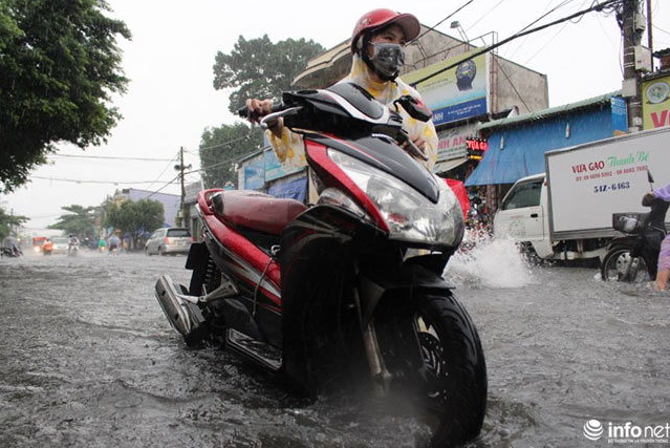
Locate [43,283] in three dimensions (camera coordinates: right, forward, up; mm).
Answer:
(-4355, 7631, -892)

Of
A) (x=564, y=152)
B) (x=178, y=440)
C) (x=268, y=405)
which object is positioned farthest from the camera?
(x=564, y=152)

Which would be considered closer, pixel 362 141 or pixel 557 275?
pixel 362 141

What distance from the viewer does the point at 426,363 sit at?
1831mm

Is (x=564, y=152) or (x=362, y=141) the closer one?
(x=362, y=141)

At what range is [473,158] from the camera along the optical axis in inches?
579

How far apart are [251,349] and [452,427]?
109 cm

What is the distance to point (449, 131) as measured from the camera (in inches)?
690

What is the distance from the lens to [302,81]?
2301 cm

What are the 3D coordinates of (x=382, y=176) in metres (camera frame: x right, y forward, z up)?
(0.16, 1.76, 0.16)

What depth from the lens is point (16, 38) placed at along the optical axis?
11.4 m

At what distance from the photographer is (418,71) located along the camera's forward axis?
18732mm

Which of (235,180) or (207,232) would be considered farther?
(235,180)

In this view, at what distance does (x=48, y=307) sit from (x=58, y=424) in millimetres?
3407

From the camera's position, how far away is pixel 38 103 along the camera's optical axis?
11563mm

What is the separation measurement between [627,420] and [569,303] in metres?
3.39

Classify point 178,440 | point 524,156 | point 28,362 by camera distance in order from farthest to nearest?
point 524,156
point 28,362
point 178,440

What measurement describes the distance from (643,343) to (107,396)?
3160 millimetres

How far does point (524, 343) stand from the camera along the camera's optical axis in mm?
3331

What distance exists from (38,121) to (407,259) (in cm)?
1271

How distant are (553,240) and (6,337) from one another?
347 inches

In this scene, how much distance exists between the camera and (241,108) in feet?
8.17

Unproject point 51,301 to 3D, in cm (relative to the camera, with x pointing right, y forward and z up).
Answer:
(-304, 548, -83)
